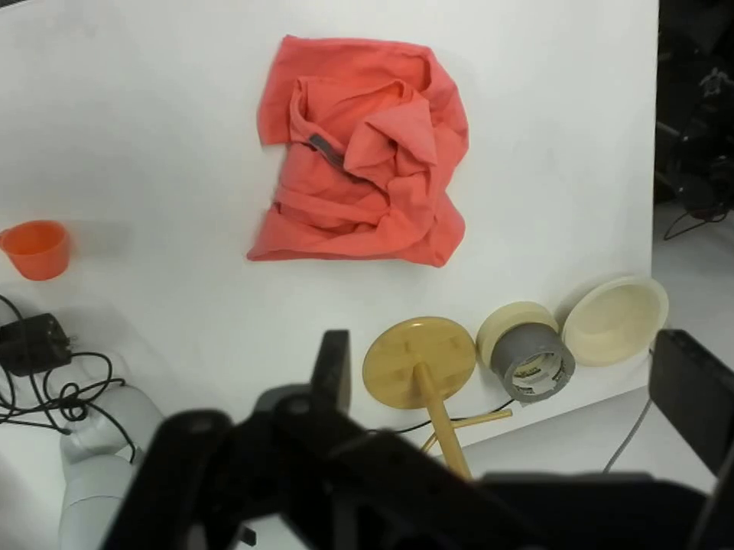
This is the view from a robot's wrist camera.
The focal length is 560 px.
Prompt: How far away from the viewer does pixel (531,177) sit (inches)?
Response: 26.3 in

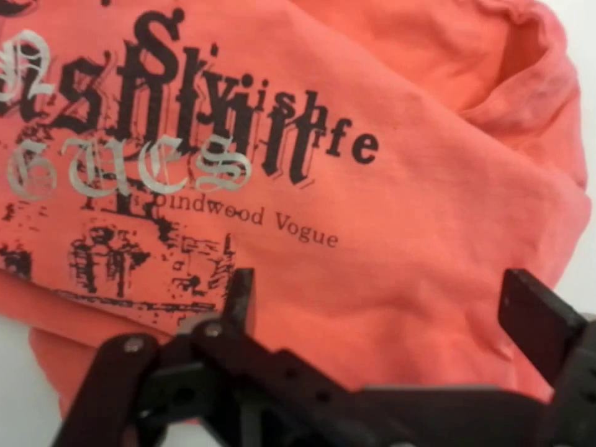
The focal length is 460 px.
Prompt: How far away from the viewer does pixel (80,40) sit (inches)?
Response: 7.0 in

